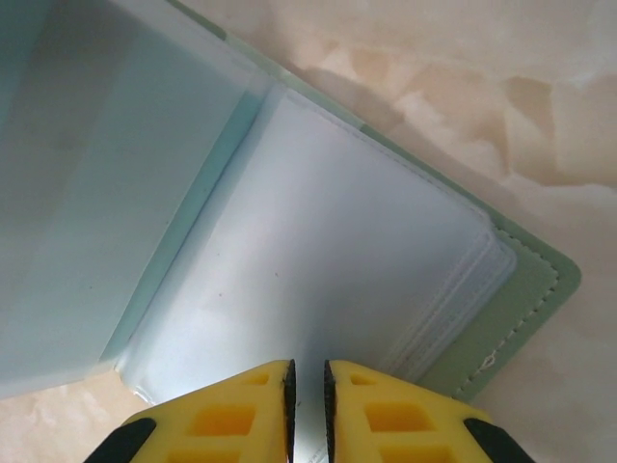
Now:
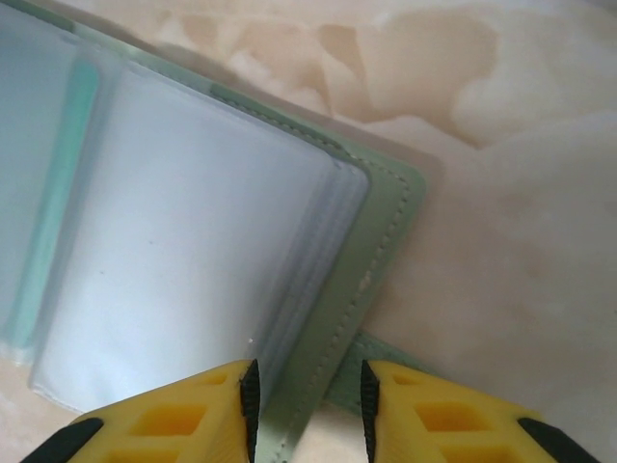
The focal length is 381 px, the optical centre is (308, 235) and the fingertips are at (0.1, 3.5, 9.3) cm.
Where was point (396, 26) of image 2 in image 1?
[601, 87]
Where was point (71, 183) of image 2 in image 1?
[208, 203]
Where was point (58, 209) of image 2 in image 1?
[188, 226]
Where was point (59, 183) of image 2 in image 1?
[195, 202]
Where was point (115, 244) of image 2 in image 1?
[243, 270]
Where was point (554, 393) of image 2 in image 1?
out of view
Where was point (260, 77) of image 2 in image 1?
[431, 122]
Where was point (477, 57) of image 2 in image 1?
out of view
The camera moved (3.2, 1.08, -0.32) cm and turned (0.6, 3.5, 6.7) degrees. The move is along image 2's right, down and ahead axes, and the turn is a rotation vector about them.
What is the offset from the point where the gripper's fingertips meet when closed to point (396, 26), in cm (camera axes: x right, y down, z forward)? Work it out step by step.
Match in image 1: (601, 87)
Lens distortion: small
Corrected for the turn = (601, 87) rotated by (-0.6, -3.5, -6.7) degrees = (547, 67)
Shift in x = 547 - 396 = 151 px
Pixels from centre = 547 - 308 = 239 px
Depth = (focal length * move right - pixels from centre * move ahead) / shift = (381 * 3.2 - 239 * (-0.32)) / 151 = (1219.2 - (-76.48)) / 151 = 1295.68 / 151 = 8.6 cm
Right of the camera = (x - centre x) * depth / focal length = (396 - 308) * 8.6 / 381 = 2.0 cm
Down from the camera = (y - centre y) * depth / focal length = (26 - 235) * 8.6 / 381 = -4.7 cm
From the fingertips = (right, down, depth) - fingertips = (2.0, -4.7, 8.6) - (0.1, 3.5, 9.3) = (1.9, -8.2, -0.7) cm
Is that point where the fingertips would close? no
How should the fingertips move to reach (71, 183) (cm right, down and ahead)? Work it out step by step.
Match in image 1: (208, 203)
Lens distortion: small
Corrected for the turn = (208, 203) rotated by (-0.6, -3.5, -6.7) degrees = (180, 220)
Shift in x = 180 - 71 = 109 px
Pixels from centre = 180 - 308 = -128 px
Depth = (focal length * move right - pixels from centre * move ahead) / shift = (381 * 3.2 - (-128) * (-0.32)) / 109 = (1219.2 - 40.96) / 109 = 1178.24 / 109 = 10.8 cm
Right of the camera = (x - centre x) * depth / focal length = (71 - 308) * 10.8 / 381 = -6.7 cm
Down from the camera = (y - centre y) * depth / focal length = (183 - 235) * 10.8 / 381 = -1.5 cm
From the fingertips = (right, down, depth) - fingertips = (-6.7, -1.5, 10.8) - (0.1, 3.5, 9.3) = (-6.8, -5.0, 1.5) cm
Is that point where the fingertips would close? no
